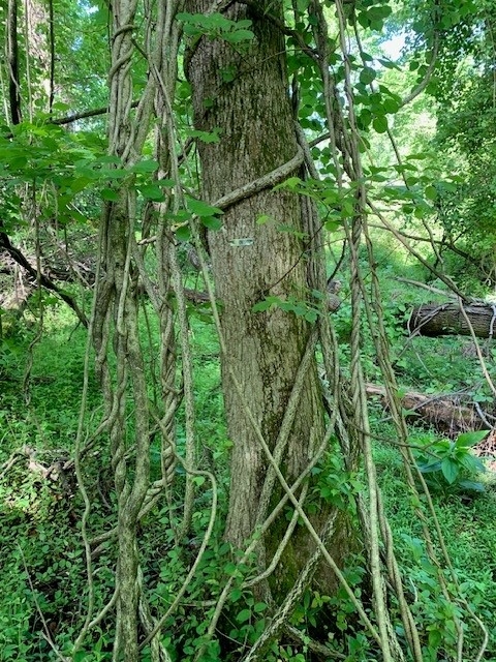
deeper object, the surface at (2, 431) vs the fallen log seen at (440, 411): The fallen log seen at (440, 411)
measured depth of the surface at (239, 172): 230 cm
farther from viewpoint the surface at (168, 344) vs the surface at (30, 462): The surface at (30, 462)
